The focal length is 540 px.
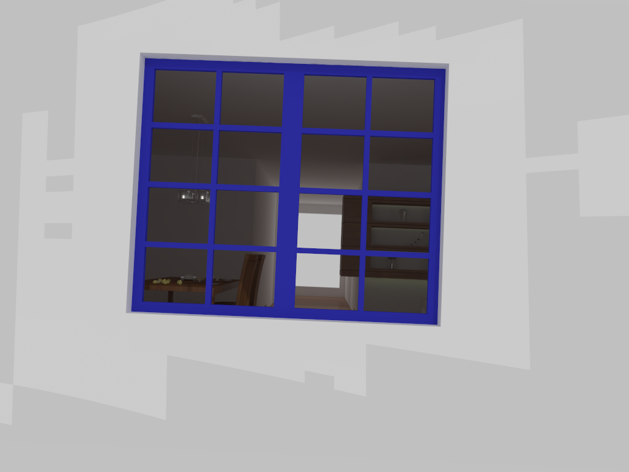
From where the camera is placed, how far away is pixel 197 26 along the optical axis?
3.01 metres

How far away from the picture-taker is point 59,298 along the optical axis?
296cm

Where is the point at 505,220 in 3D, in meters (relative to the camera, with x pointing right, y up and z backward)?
(1.03, 0.08, -2.94)

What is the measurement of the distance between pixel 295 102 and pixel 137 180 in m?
0.99

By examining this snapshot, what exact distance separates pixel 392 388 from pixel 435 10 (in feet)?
6.79

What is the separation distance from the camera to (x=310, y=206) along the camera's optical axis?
48.7 feet

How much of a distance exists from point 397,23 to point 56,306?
242 centimetres

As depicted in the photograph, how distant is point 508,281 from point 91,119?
7.98 ft

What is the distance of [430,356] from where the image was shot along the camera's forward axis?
2.91 m

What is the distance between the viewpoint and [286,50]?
9.82 ft

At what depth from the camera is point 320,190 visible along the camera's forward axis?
9.99 feet

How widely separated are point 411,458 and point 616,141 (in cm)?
203

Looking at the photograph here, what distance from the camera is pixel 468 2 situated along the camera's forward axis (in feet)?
9.80

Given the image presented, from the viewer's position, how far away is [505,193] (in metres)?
2.94

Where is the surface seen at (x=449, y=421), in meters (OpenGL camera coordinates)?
(0.72, -0.99, -2.90)

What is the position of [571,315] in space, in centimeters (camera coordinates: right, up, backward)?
(137, -43, -291)

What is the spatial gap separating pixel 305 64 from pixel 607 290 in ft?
6.75

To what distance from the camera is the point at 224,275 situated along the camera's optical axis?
26.7 feet
